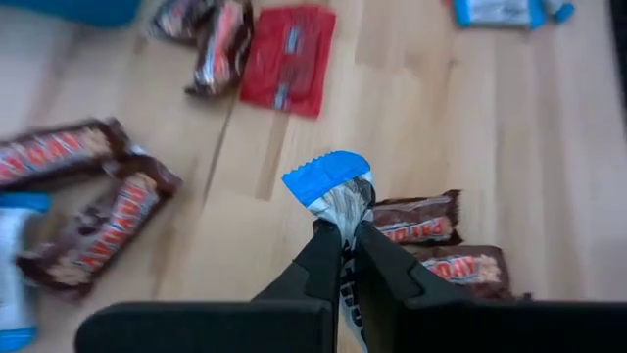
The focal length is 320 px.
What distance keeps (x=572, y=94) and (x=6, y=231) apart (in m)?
0.454

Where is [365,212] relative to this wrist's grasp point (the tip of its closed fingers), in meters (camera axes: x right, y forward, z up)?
(0.006, -0.006, 0.008)

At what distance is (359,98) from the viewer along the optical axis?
26.5 centimetres

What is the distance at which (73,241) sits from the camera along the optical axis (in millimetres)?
179

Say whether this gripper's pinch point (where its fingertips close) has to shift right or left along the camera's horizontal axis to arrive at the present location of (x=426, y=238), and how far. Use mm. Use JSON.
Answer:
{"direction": "right", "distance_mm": 66}

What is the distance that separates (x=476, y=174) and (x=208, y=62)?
0.228 m

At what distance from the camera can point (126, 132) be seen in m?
0.225

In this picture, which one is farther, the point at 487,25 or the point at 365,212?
the point at 487,25

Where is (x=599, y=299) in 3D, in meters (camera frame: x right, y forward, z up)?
(0.222, 0.246, -0.094)

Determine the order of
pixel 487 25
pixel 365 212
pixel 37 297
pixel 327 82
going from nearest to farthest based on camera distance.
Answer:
pixel 365 212, pixel 37 297, pixel 327 82, pixel 487 25

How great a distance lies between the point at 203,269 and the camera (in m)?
0.207

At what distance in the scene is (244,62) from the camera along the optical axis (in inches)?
9.67

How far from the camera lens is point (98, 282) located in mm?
194

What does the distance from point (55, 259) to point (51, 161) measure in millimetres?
58

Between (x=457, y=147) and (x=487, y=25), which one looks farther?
(x=487, y=25)

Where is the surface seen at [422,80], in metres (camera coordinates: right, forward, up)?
(0.094, 0.281, 0.087)

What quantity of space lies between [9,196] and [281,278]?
20.5 centimetres

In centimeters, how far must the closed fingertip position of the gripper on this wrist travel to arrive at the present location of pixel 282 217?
12.1

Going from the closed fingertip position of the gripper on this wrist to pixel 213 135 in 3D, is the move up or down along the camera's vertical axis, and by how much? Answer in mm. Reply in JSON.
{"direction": "up", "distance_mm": 51}

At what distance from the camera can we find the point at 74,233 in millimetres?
180

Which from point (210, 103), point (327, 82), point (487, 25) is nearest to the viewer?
point (210, 103)

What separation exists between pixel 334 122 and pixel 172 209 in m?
0.136

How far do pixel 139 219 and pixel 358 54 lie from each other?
21.5cm

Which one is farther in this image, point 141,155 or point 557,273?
point 557,273

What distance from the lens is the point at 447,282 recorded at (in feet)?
0.214

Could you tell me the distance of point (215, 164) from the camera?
0.749ft

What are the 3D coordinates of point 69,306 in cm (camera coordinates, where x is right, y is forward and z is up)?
(-14.8, 18.8, -7.6)
